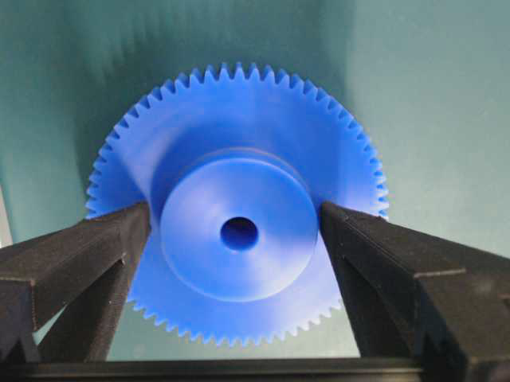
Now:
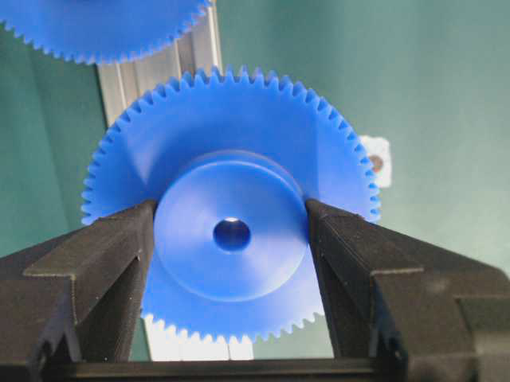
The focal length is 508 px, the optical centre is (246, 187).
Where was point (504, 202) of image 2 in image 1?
hidden
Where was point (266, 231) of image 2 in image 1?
moved
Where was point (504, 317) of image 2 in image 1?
on the gripper
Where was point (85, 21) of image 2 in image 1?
out of view
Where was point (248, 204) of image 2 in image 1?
moved
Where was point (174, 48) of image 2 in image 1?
out of view
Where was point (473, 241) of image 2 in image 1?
hidden
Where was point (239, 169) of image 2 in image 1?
moved
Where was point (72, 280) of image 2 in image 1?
on the gripper
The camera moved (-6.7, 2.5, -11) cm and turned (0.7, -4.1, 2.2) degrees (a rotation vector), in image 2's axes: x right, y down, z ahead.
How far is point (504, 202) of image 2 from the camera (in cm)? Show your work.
Match in image 1: hidden, so can't triangulate
Depth ~ 31.3 cm
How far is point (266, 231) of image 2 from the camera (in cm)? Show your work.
Match in image 1: it moved, so can't triangulate
Depth ~ 15.9 cm
